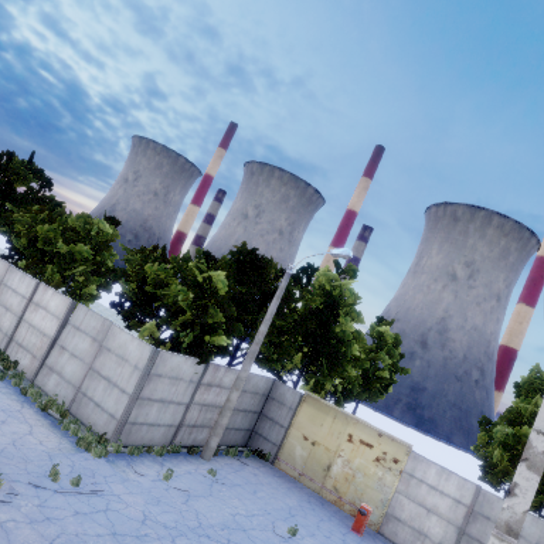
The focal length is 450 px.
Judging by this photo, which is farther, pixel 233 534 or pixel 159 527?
pixel 233 534

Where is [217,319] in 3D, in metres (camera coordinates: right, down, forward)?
(-2.31, 2.12, 19.76)

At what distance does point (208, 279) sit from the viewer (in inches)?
758

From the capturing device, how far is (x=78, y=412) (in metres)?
17.3

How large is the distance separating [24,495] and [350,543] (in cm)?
1129

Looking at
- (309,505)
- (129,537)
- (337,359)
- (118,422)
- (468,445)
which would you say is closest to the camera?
(129,537)

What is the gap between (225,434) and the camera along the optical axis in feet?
69.8

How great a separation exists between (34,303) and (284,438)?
1307cm

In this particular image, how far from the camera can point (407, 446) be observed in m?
19.0

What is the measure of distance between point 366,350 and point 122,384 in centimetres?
2396

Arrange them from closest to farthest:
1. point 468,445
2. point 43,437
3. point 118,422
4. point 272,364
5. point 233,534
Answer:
point 233,534 < point 43,437 < point 118,422 < point 272,364 < point 468,445

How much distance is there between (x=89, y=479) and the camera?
13.1 meters

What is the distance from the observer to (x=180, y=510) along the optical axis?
13.5 meters

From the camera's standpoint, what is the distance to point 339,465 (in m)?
20.2

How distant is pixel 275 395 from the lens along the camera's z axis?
75.3 ft

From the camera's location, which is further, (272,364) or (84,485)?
(272,364)

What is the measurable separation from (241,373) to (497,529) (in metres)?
14.0

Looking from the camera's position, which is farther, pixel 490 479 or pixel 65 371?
pixel 490 479

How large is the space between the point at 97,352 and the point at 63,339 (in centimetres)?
224

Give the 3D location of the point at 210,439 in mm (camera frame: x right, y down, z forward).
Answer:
(-2520, 7042, 18763)

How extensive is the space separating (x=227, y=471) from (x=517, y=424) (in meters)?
16.6

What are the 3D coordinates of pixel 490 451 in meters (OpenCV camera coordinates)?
(12.60, 10.34, 24.76)

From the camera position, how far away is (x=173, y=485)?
49.3ft
